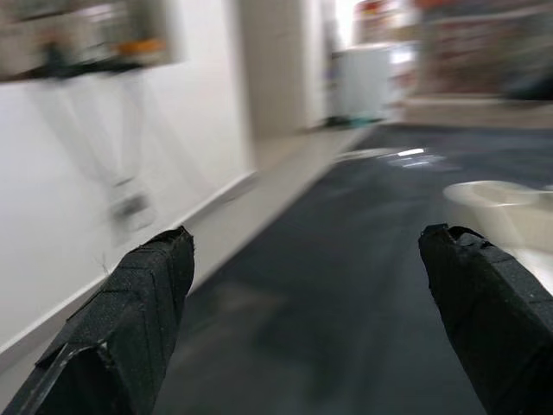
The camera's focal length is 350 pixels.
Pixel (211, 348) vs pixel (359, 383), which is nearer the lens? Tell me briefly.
Looks like pixel (359, 383).
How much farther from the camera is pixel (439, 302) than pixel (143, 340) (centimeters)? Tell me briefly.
2.3cm, approximately.
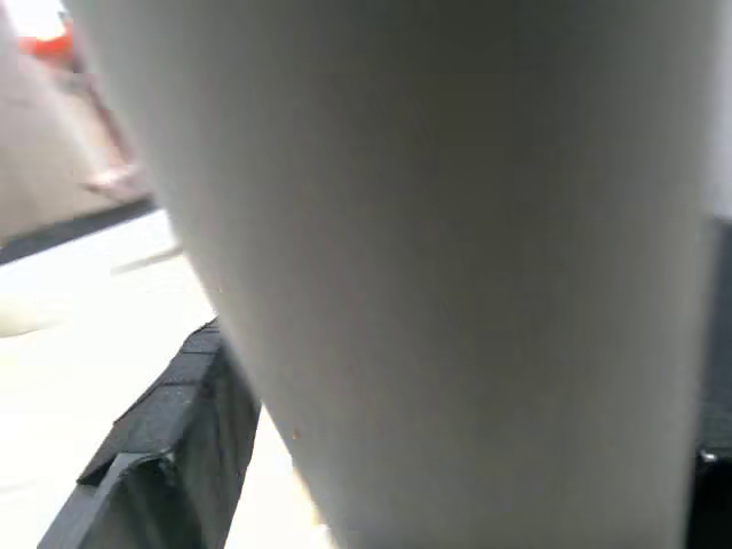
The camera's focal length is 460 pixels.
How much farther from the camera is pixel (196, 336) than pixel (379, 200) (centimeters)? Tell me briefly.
4.0cm, approximately.
